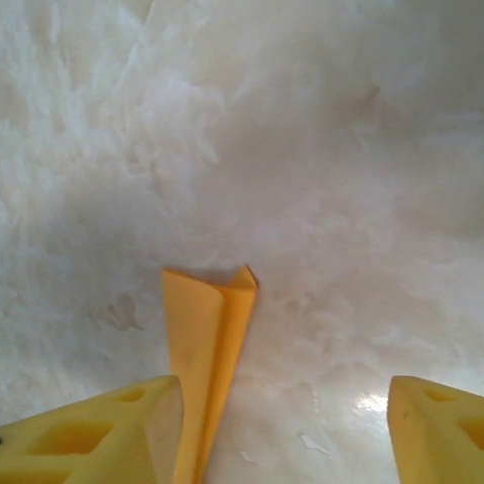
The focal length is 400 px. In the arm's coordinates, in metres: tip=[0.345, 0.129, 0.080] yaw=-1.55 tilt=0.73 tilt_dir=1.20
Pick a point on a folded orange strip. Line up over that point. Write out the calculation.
Folded orange strip: at (208, 353)
Spot straight below the gripper: (406, 313)
Gap right in the picture ≈ -0.108 m
Gap up in the picture ≈ -0.048 m
Picture right, in the arm's axes = (cos(yaw), sin(yaw)) = (cos(-1.55), sin(-1.55)) = (0.021, -1.000)
Picture up, in the arm's axes = (-sin(yaw), cos(yaw)) = (1.000, 0.021)
Move = gap right × picture right + gap up × picture up = -0.108 × (0.021, -1.000) + (-0.048) × (1.000, 0.021) = (-0.050, 0.107) m
Goal = tip + move = (0.345, 0.129) + (-0.050, 0.107) = (0.295, 0.236) m
Distance to move = √((-0.050)² + 0.107²) = 0.118 m
Lined up to begin with (within 0.02 m)? 0.118 ≥ 0.02, so no
